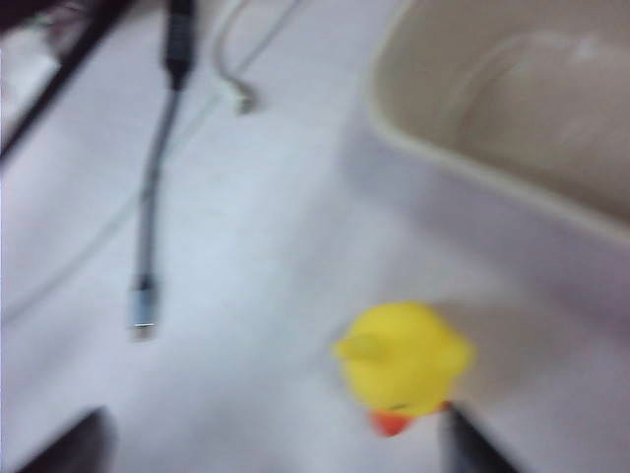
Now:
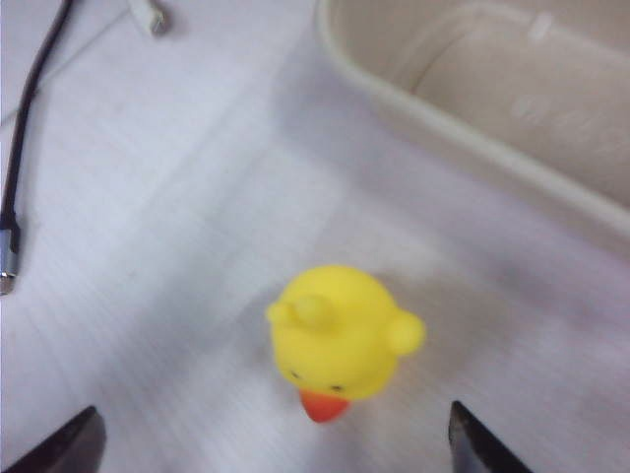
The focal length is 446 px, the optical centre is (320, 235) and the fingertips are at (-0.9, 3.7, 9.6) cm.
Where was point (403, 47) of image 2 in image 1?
[450, 89]
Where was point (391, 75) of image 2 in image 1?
[437, 122]
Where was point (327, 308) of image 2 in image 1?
[379, 345]
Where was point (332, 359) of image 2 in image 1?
[387, 384]
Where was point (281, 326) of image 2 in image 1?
[345, 360]
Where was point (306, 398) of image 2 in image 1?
[371, 415]
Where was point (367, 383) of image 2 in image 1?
[423, 402]
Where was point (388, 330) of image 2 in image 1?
[436, 358]
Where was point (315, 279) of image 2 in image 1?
[373, 318]
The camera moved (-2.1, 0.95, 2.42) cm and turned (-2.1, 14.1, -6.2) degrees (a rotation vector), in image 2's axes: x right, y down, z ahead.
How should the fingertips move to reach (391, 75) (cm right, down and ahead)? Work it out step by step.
Same point in image 1: (437, 122)
Lens distortion: small
Corrected for the turn = (437, 122) rotated by (2.1, -14.1, 6.2) degrees = (337, 116)
Parallax in x = 337 - 391 = -54 px
Pixels from centre = 337 - 320 = 17 px
Depth = (focal length * move right - pixels from centre * move ahead) / parallax = (446 * (-2.1) - 17 * 2.42) / (-54) = (-936.6 - 41.14) / (-54) = -977.74 / (-54) = 18.1 cm
Right of the camera = (x - centre x) * depth / focal length = (391 - 320) * 18.1 / 446 = 2.9 cm
Down from the camera = (y - centre y) * depth / focal length = (75 - 235) * 18.1 / 446 = -6.5 cm
From the fingertips = (right, down, depth) - fingertips = (2.9, -6.5, 18.1) - (-0.9, 3.7, 9.6) = (3.8, -10.2, 8.5) cm
Between the fingers? no
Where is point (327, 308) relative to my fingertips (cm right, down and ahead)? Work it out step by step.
Same point in image 1: (379, 345)
Lens distortion: small
Corrected for the turn = (379, 345) rotated by (2.1, -14.1, 6.2) degrees = (258, 328)
Parallax in x = 258 - 327 = -69 px
Pixels from centre = 258 - 320 = -62 px
Depth = (focal length * move right - pixels from centre * move ahead) / parallax = (446 * (-2.1) - (-62) * 2.42) / (-69) = (-936.6 - (-150.04)) / (-69) = -786.56 / (-69) = 11.4 cm
Right of the camera = (x - centre x) * depth / focal length = (327 - 320) * 11.4 / 446 = 0.2 cm
Down from the camera = (y - centre y) * depth / focal length = (308 - 235) * 11.4 / 446 = 1.9 cm
From the fingertips = (right, down, depth) - fingertips = (0.2, 1.9, 11.4) - (-0.9, 3.7, 9.6) = (1.1, -1.8, 1.8) cm
Between the fingers? no
